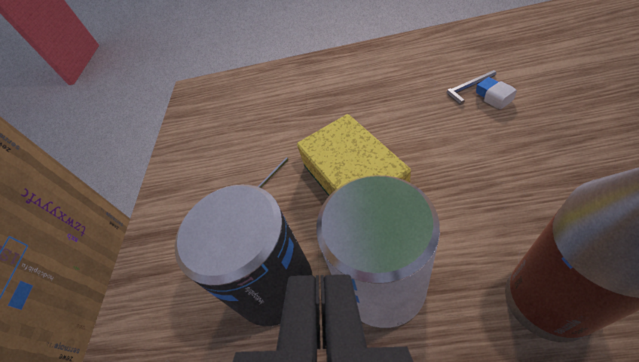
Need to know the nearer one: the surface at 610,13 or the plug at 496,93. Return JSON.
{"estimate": "plug at 496,93"}

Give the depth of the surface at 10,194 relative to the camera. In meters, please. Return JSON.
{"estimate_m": 0.583}

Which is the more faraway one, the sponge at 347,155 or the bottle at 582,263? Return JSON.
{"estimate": "sponge"}

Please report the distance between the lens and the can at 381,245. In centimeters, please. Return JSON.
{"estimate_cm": 18.5}

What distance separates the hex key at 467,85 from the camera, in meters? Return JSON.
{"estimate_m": 0.401}

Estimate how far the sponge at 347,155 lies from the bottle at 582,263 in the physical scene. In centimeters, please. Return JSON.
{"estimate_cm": 20.3}

